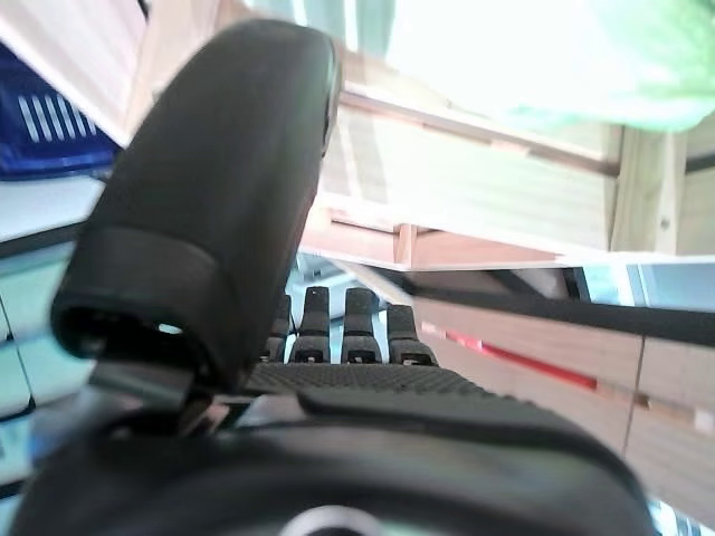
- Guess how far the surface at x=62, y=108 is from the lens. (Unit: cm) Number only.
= 51.8
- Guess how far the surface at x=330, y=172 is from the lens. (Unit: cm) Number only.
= 23.8
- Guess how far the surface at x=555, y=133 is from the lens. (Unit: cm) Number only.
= 26.2
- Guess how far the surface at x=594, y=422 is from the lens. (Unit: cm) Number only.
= 30.7
